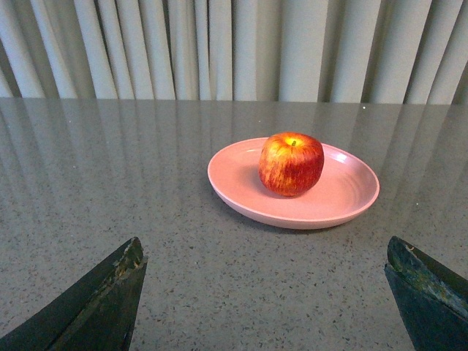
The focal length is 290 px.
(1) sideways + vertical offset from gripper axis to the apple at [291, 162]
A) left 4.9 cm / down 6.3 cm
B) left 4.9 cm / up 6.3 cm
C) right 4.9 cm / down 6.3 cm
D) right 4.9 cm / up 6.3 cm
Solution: C
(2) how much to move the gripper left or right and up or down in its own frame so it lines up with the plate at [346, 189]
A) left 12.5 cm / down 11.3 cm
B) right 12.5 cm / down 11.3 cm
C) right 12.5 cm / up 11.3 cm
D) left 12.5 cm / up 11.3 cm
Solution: B
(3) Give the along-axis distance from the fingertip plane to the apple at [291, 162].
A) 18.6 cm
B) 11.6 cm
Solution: A
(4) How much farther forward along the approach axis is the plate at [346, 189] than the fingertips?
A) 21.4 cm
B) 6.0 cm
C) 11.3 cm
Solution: A
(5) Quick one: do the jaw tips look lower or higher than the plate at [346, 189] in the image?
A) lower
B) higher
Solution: A
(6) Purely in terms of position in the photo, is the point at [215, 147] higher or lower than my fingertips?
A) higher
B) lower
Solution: A
